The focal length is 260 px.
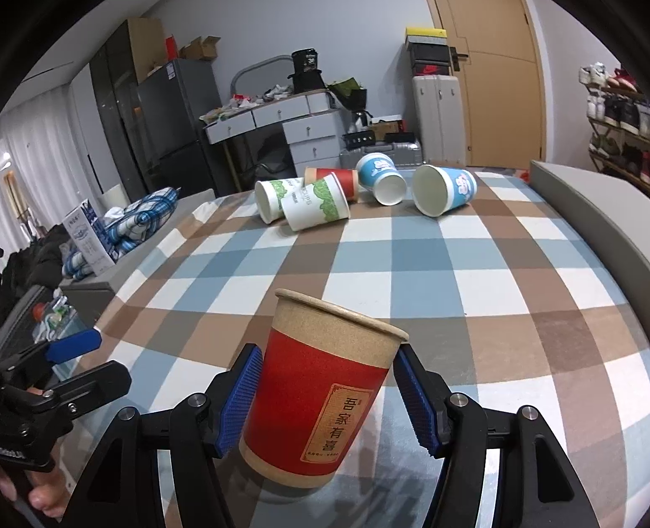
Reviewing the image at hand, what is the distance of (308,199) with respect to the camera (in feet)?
1.09

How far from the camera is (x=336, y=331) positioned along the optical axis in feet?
0.29

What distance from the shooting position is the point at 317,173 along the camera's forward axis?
1.278 ft

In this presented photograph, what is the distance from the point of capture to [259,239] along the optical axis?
37.4 centimetres

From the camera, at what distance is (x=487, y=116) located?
1.50 meters

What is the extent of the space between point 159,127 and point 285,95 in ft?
3.60

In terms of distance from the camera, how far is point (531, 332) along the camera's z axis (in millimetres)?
152

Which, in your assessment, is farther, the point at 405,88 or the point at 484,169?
the point at 484,169

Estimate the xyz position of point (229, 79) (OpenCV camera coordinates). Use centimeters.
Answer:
(-84.5, -164.6, 173.6)

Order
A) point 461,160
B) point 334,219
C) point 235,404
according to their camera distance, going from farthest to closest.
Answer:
point 461,160, point 334,219, point 235,404

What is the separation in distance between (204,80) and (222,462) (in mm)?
2454

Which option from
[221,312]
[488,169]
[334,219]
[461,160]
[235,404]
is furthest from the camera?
[488,169]

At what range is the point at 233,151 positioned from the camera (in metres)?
1.94

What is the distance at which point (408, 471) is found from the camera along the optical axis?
0.10m

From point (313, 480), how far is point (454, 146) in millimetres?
1732

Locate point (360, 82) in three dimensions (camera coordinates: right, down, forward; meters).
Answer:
(0.264, -1.413, 1.626)

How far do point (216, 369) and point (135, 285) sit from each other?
27.2cm

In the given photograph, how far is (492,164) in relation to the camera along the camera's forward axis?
1.71 metres

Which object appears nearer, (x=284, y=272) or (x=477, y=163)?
(x=284, y=272)

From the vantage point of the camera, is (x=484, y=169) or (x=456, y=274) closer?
(x=456, y=274)

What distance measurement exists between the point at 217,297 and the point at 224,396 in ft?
0.73

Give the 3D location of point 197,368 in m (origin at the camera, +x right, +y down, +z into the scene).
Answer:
(-0.114, 0.091, 0.195)

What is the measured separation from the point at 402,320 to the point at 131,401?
26.3 cm
